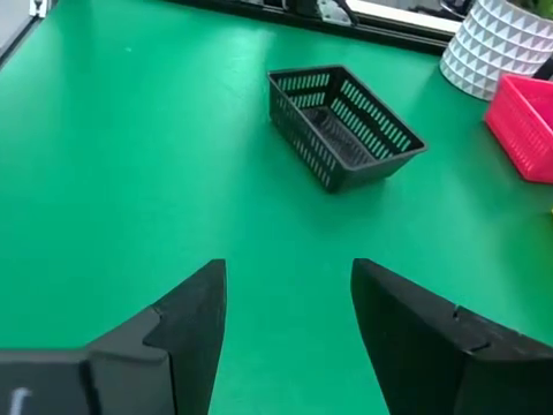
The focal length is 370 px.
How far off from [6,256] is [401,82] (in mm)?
535

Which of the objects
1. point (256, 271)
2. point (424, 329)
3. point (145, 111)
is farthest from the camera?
point (145, 111)

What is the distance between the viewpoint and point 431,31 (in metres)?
0.665

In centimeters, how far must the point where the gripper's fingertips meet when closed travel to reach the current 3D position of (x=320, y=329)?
18.9

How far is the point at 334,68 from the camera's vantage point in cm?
43.5

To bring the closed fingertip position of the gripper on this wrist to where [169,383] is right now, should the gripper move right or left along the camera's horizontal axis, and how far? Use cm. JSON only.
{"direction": "left", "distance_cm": 2.0}

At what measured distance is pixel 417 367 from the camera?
73mm

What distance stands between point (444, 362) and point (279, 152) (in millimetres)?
344

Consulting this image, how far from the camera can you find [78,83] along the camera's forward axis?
0.391 m

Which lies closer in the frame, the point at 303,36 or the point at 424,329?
the point at 424,329

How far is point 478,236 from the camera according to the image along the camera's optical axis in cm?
38.9

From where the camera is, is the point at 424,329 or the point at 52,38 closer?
the point at 424,329

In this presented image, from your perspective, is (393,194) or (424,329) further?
(393,194)

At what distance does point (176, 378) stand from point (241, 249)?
0.819 feet

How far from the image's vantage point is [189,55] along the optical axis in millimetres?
478

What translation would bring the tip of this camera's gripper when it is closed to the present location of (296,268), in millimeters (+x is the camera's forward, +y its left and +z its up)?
(201, -13, -31)

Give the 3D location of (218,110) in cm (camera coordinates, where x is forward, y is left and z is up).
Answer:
(41.9, 6.6, 11.0)

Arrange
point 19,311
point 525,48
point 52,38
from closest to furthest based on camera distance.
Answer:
point 19,311, point 52,38, point 525,48

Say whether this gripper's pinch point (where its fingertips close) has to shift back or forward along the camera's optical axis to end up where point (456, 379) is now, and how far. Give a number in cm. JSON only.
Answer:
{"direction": "back", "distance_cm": 4.7}

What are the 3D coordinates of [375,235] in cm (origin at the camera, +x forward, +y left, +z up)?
(35.5, -9.1, -2.6)

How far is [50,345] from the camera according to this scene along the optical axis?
0.226 m

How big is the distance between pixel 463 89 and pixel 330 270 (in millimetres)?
424

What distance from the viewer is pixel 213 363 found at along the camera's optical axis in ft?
0.284

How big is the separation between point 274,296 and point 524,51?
490mm

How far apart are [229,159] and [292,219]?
89 millimetres

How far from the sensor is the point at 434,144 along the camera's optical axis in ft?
1.567

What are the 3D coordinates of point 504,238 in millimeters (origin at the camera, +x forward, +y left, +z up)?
(397, -232, -31)
